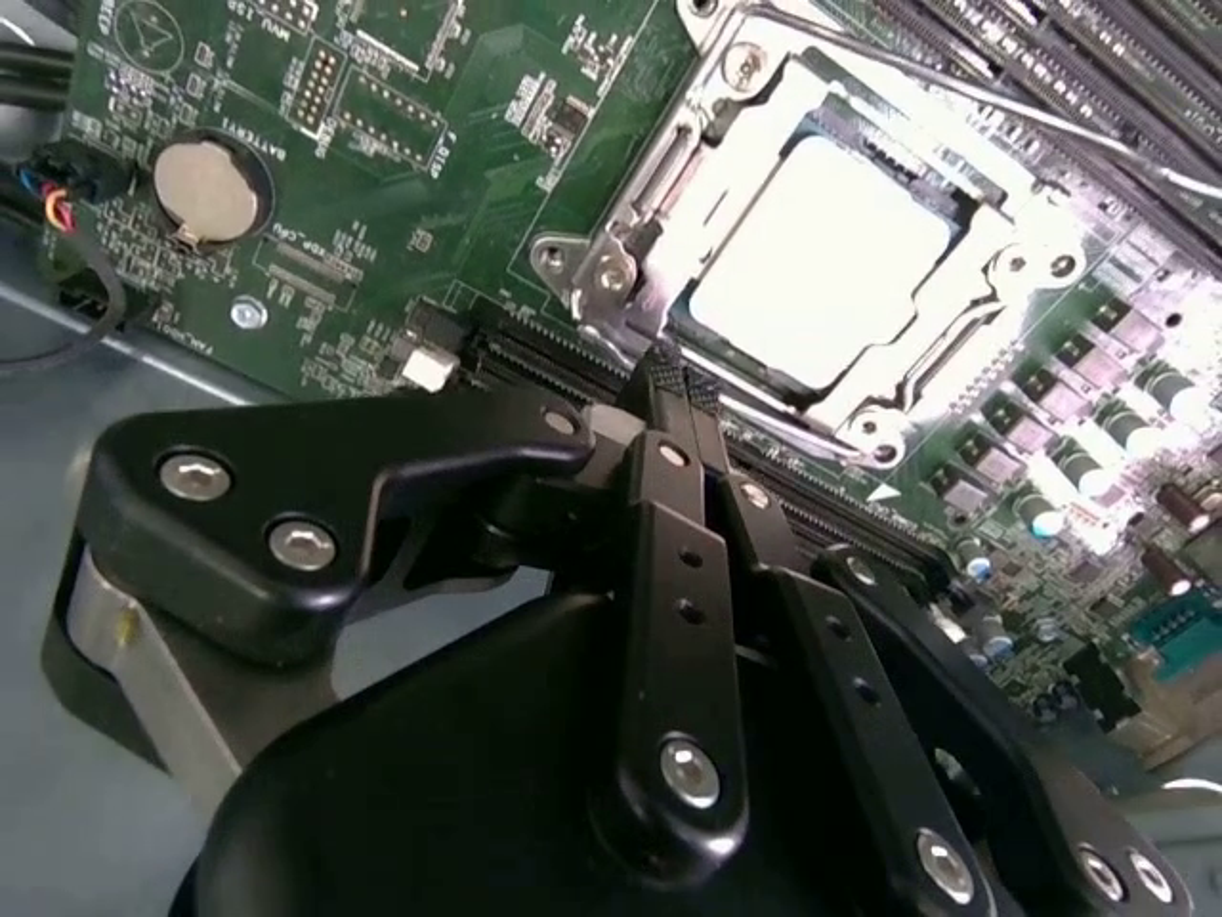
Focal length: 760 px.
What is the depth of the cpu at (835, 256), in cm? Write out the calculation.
True size ≈ 4.3 cm
Endpoints: (762, 359), (889, 180)
Apparent size = sqrt((889 - 762)^2 + (359 - 180)^2) = 219 px
Distance from the camera = focal length * true size / apparent size = 760 * 4.3 / 219 = 14.9 cm
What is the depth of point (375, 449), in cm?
8.8
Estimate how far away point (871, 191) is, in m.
0.146
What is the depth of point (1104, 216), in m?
0.155
